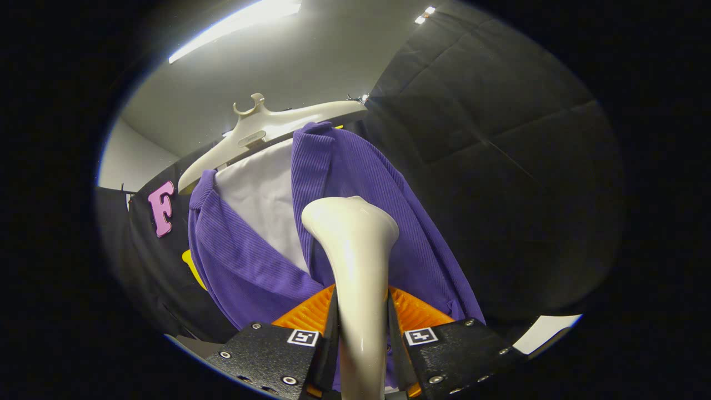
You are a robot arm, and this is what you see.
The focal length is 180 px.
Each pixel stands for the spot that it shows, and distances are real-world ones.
How far is the spot at pixel [474, 102] located from the spot at pixel [328, 140]?
Answer:
0.532 m
Tell me the distance between the camera and the spot at pixel [350, 238].
Answer:
0.129 m
The spot at pixel [328, 140] or the spot at pixel [240, 268], farther from camera?
Answer:
The spot at pixel [328, 140]
In three-dimensional space, how far apart are the spot at pixel [306, 141] and the spot at pixel [275, 123]?
Answer:
0.109 m
What's the range from the camera to the spot at pixel [306, 141]?
Answer:
0.213 m
